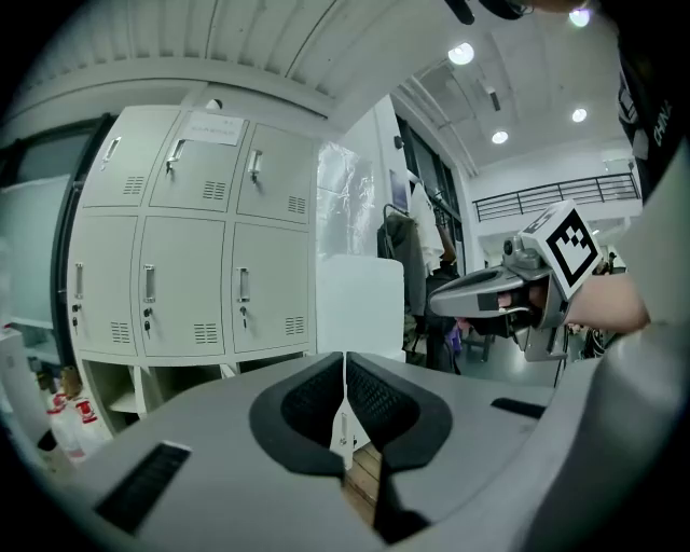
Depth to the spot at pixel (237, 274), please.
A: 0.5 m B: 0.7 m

A

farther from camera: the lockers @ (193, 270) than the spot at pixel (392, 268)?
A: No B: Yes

A

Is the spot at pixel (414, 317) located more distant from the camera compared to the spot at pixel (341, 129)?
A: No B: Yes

A

